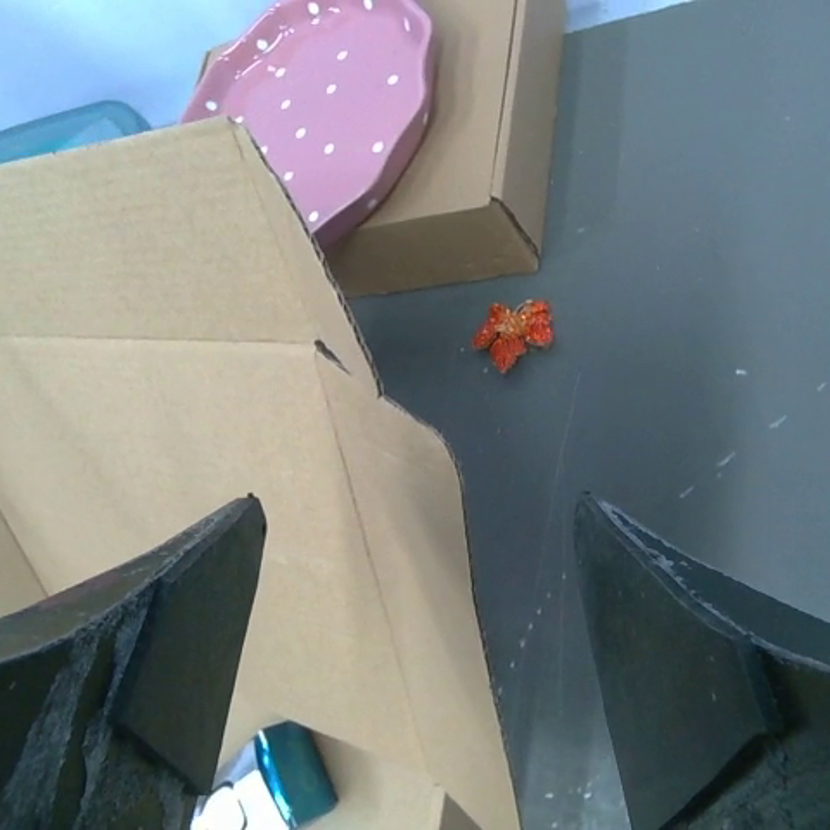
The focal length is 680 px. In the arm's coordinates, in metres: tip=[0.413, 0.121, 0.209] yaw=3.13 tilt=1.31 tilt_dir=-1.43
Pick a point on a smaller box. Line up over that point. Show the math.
Smaller box: pixel (514, 156)
Where the gripper would land: (447, 526)
Offset right in the picture ~ -0.019 m, after correcting for the viewing angle (in raw pixels, the point is right of the landing spot)
Offset up in the picture ~ 0.220 m
Picture right, in the arm's axes = (cos(yaw), sin(yaw)) = (cos(3.13), sin(3.13)) = (-1.000, 0.012)
Picture up, in the arm's axes = (-sin(yaw), cos(yaw)) = (-0.012, -1.000)
Move = offset right * picture right + offset up * picture up = -0.019 * (-1.000, 0.012) + 0.220 * (-0.012, -1.000) = (0.016, -0.220) m
Goal = tip + move = (0.413, 0.121) + (0.016, -0.220) = (0.429, -0.099) m
Length of the move = sqrt(0.016**2 + (-0.220)**2) = 0.221 m
Already lined up (within 0.02 m)? 0.221 >= 0.02, so no
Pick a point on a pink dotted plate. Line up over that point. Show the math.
Pink dotted plate: pixel (324, 104)
Where the gripper would land: (447, 526)
Offset right in the picture ~ -0.127 m
Offset up in the picture ~ 0.289 m
Picture right, in the arm's axes = (cos(yaw), sin(yaw)) = (cos(3.13), sin(3.13)) = (-1.000, 0.012)
Picture up, in the arm's axes = (-sin(yaw), cos(yaw)) = (-0.012, -1.000)
Move = offset right * picture right + offset up * picture up = -0.127 * (-1.000, 0.012) + 0.289 * (-0.012, -1.000) = (0.124, -0.291) m
Goal = tip + move = (0.413, 0.121) + (0.124, -0.291) = (0.537, -0.170) m
Length of the move = sqrt(0.124**2 + (-0.291)**2) = 0.316 m
Already lined up (within 0.02 m)? 0.316 >= 0.02, so no
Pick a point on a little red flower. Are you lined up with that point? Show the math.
Little red flower: pixel (514, 329)
Where the gripper would land: (447, 526)
Offset right in the picture ~ -0.041 m, after correcting for the viewing angle (in raw pixels, the point is right of the landing spot)
Offset up in the picture ~ 0.149 m
Picture right, in the arm's axes = (cos(yaw), sin(yaw)) = (cos(3.13), sin(3.13)) = (-1.000, 0.012)
Picture up, in the arm's axes = (-sin(yaw), cos(yaw)) = (-0.012, -1.000)
Move = offset right * picture right + offset up * picture up = -0.041 * (-1.000, 0.012) + 0.149 * (-0.012, -1.000) = (0.039, -0.149) m
Goal = tip + move = (0.413, 0.121) + (0.039, -0.149) = (0.452, -0.028) m
Length of the move = sqrt(0.039**2 + (-0.149)**2) = 0.154 m
Lined up (within 0.02 m)? 0.154 >= 0.02, so no
